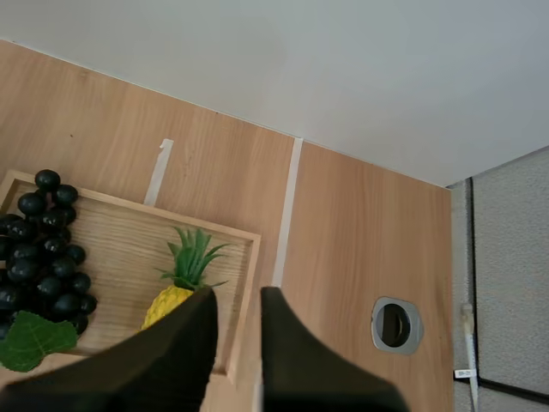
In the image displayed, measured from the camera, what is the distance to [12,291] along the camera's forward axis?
263mm

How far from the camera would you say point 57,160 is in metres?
0.357

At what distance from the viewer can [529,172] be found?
1.352 ft

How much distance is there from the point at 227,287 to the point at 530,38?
1.178ft

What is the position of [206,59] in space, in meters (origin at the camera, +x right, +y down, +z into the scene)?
(-0.074, -0.157, 0.346)

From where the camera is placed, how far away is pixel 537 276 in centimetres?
38.0

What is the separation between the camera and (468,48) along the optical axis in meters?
0.281

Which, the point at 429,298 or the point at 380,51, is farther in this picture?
the point at 429,298

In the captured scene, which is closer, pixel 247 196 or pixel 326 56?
pixel 326 56

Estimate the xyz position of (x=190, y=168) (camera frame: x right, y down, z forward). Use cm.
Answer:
(-10.4, -5.0, 40.3)

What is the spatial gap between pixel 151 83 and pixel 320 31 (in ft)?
0.724

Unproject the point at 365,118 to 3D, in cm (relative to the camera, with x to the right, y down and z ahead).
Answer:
(10.7, -11.0, 39.8)

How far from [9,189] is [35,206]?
1.75 inches

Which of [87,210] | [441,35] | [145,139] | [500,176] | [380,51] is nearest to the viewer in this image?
[441,35]

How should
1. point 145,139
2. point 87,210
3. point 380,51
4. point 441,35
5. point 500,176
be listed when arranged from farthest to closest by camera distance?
point 500,176 > point 145,139 > point 87,210 > point 380,51 > point 441,35

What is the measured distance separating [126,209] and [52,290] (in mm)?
109

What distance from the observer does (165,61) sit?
1.181 ft

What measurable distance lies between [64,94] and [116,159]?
0.095 meters

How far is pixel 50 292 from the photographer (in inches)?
10.93

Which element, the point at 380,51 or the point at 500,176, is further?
the point at 500,176

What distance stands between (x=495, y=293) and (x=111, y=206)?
1.563ft

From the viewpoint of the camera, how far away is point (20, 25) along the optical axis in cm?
34.5

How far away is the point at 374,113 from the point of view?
1.267 feet
